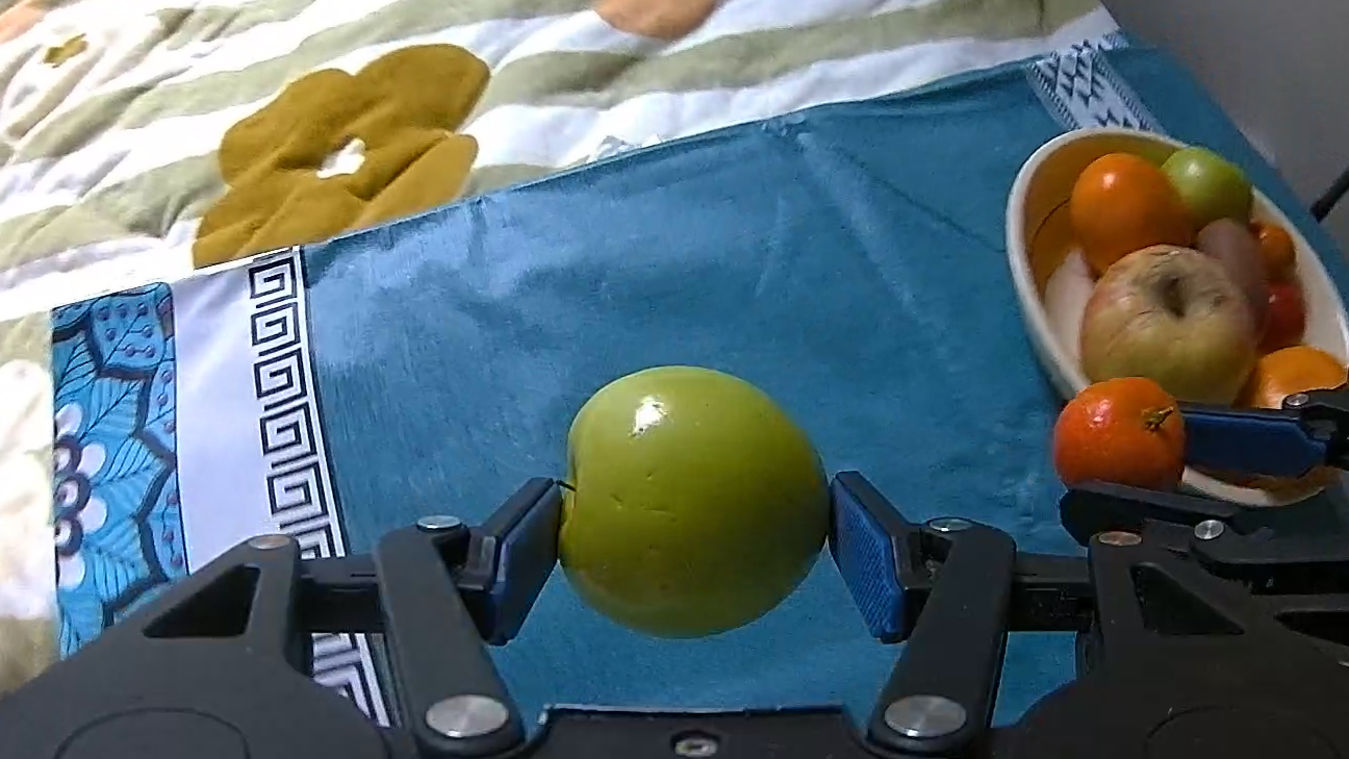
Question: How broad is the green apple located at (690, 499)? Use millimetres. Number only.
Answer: 49

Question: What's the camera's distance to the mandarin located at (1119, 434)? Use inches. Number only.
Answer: 6.9

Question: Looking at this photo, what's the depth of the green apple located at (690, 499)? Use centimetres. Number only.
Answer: 12.8

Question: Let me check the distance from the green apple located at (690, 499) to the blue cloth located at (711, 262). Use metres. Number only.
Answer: 0.202

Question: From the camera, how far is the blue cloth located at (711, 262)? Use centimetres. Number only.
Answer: 32.3

